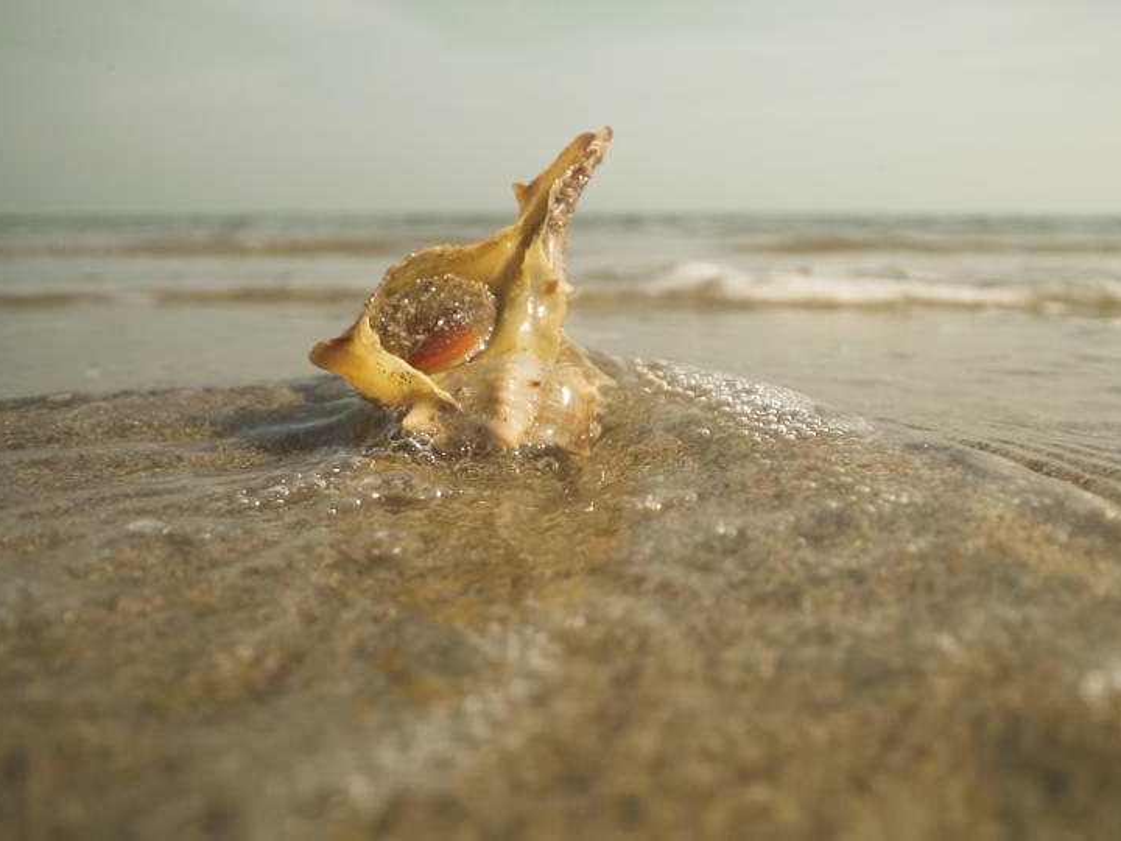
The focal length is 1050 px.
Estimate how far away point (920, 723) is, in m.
0.120
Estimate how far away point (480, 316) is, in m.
0.238
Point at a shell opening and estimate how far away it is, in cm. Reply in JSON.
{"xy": [435, 321], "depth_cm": 23.8}
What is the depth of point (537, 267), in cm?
23.6
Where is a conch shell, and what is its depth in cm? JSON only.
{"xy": [484, 329], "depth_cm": 23.6}
